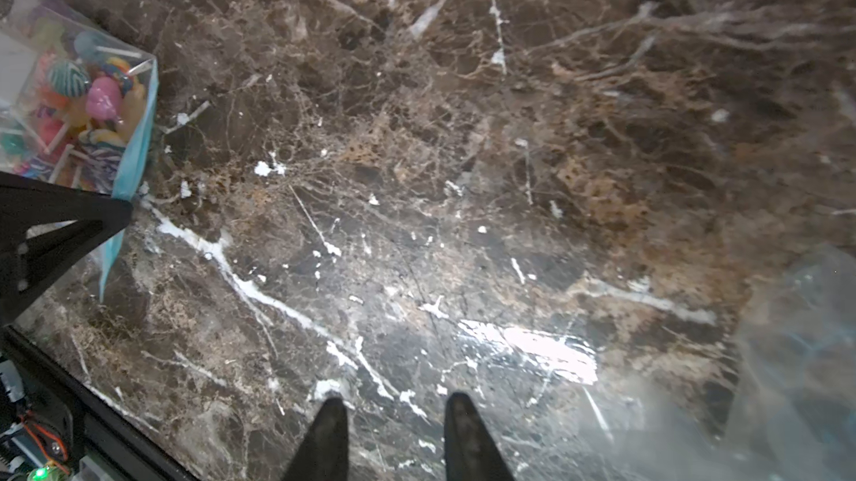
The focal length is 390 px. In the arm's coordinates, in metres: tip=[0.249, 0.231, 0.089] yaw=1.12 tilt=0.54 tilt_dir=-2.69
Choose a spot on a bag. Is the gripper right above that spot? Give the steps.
Bag: at (82, 116)
Where the gripper would land: (476, 298)
Offset right in the image ~ -0.238 m
Offset up in the image ~ 0.075 m
Image right, in the arm's axes = (cos(yaw), sin(yaw)) = (cos(1.12), sin(1.12)) = (0.436, 0.900)
Image up, in the arm's axes = (-sin(yaw), cos(yaw)) = (-0.900, 0.436)
Move = offset right * image right + offset up * image up = -0.238 * (0.436, 0.900) + 0.075 * (-0.900, 0.436) = (-0.171, -0.181) m
New position = tip + move = (0.249, 0.231) + (-0.171, -0.181) = (0.078, 0.050) m
Length of the move = sqrt((-0.171)**2 + (-0.181)**2) = 0.249 m
Lined up (within 0.02 m)? 0.249 >= 0.02, so no
